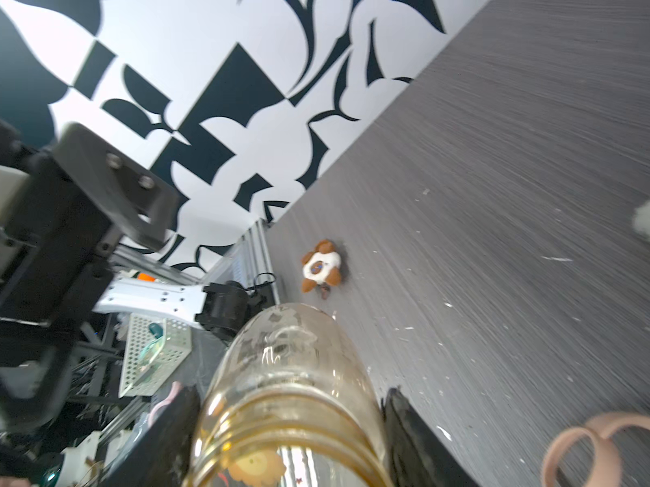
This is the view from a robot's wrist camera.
(1) camera distance: pixel (397, 306) less than pixel (580, 324)?
a. Yes
b. No
Solution: b
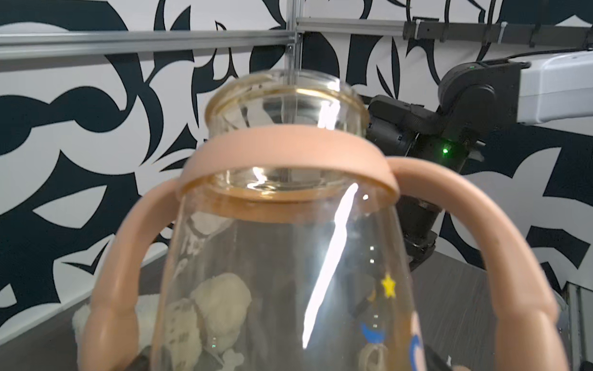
(2) camera distance: pixel (55, 79) less than pixel (170, 25)?
a. Yes
b. No
Solution: a
